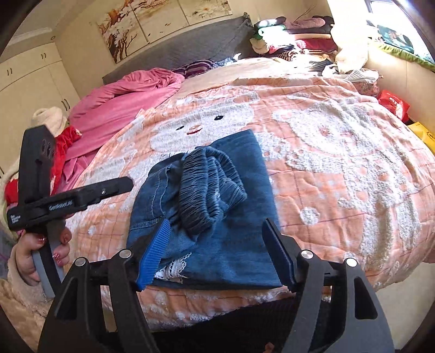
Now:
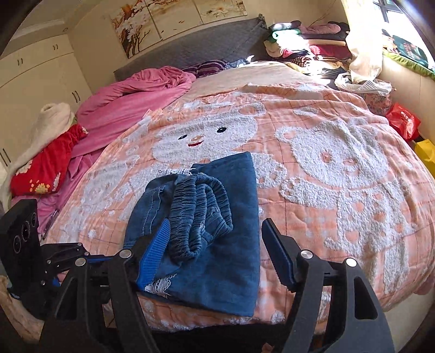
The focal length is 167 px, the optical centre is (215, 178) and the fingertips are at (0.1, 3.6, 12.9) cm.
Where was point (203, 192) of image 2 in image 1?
[213, 163]
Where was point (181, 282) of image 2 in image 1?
[198, 262]
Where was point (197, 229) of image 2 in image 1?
[213, 196]
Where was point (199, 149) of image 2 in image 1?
[199, 136]
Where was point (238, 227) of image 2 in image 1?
[252, 196]
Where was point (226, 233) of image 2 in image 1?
[241, 200]
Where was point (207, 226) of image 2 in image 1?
[221, 195]
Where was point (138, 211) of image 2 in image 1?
[144, 193]
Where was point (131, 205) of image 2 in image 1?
[133, 194]
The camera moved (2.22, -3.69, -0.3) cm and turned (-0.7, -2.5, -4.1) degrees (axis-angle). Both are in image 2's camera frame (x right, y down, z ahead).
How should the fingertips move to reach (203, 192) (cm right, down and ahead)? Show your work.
Match in image 1: (213, 163)
Lens distortion: small
Without the rotation = (213, 163) rotated by (0.7, 2.5, 4.1) degrees = (221, 161)
Shift in y = 161 - 192 = -31 px
Pixels from centre = 161 - 178 = -17 px
Depth = (focal length · move down - pixels from centre · move ahead) / shift = (167 · (-3.69) - (-17) · (-0.3)) / (-31) = (-616.23 - 5.1) / (-31) = -621.33 / (-31) = 20.0 cm
Right of the camera = (x - centre x) · depth / focal length = (203 - 215) · 20.0 / 167 = -1.4 cm
Down from the camera = (y - centre y) · depth / focal length = (192 - 178) · 20.0 / 167 = 1.7 cm
From the fingertips = (right, down, depth) - fingertips = (-1.4, 1.7, 20.0) - (0.1, 3.6, 12.9) = (-1.5, -1.9, 7.1) cm
Between the fingers? no
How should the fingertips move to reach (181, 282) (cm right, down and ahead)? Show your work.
Match in image 1: (198, 262)
Lens distortion: too large to triangulate
Depth ≈ 16.3 cm
Right of the camera ≈ -4.0 cm
Down from the camera ≈ 12.1 cm
From the fingertips = (right, down, depth) - fingertips = (-4.0, 12.1, 16.3) - (0.1, 3.6, 12.9) = (-4.1, 8.5, 3.4) cm
Between the fingers? no
